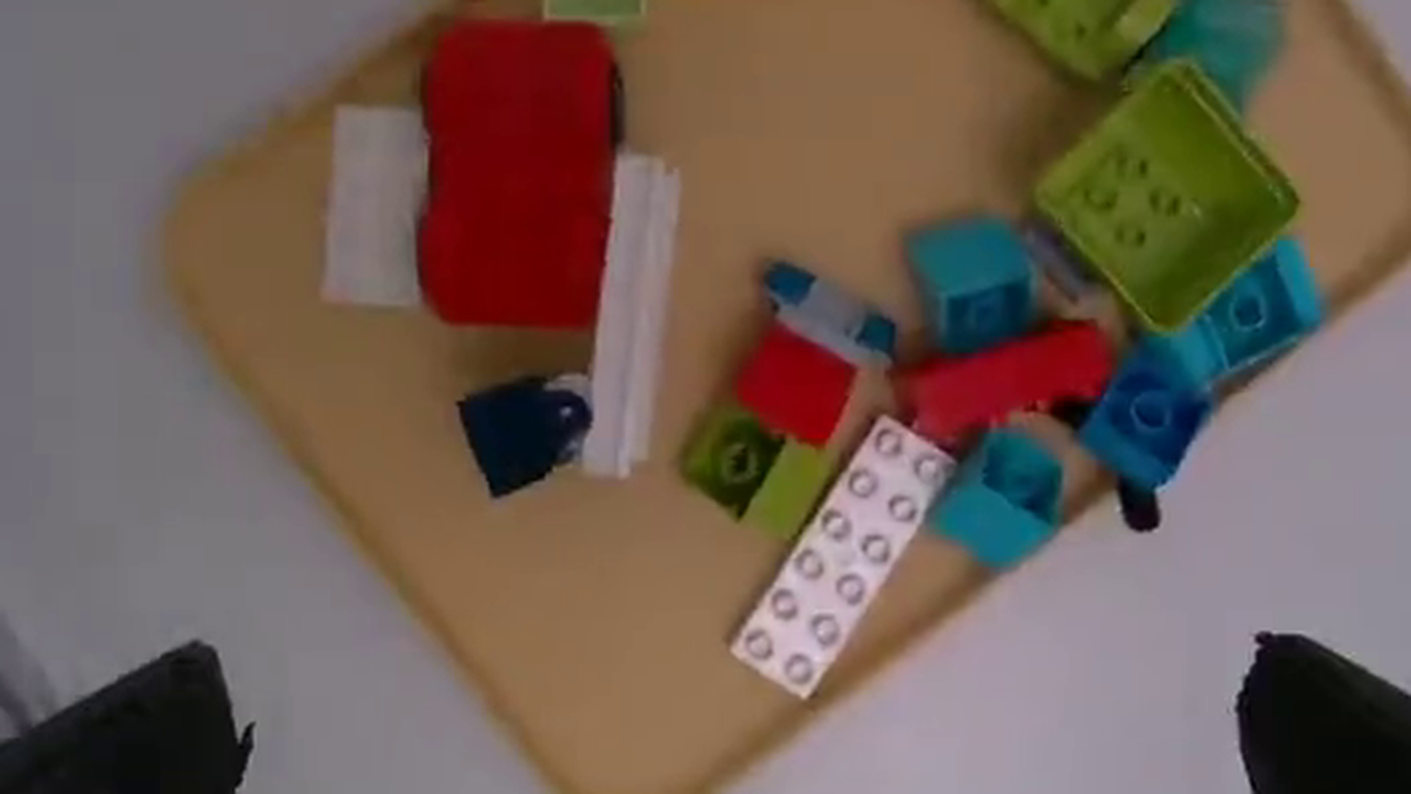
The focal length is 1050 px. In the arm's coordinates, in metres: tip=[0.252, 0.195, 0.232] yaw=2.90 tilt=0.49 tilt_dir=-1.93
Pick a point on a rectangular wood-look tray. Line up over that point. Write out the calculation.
Rectangular wood-look tray: pixel (597, 696)
Where the gripper would land: (696, 449)
Error right in the picture: about -0.034 m
Error up in the picture: about -0.086 m
Picture right, in the arm's axes = (cos(yaw), sin(yaw)) = (cos(2.90), sin(2.90)) = (-0.971, 0.239)
Picture up, in the arm's axes = (-sin(yaw), cos(yaw)) = (-0.239, -0.971)
Move = error right * picture right + error up * picture up = -0.034 * (-0.971, 0.239) + (-0.086) * (-0.239, -0.971) = (0.054, 0.075) m
Goal = tip + move = (0.252, 0.195) + (0.054, 0.075) = (0.306, 0.270) m
Distance to move = sqrt(0.054^2 + 0.075^2) = 0.092 m
Lined up before moving (within 0.02 m)? 0.092 >= 0.02, so no
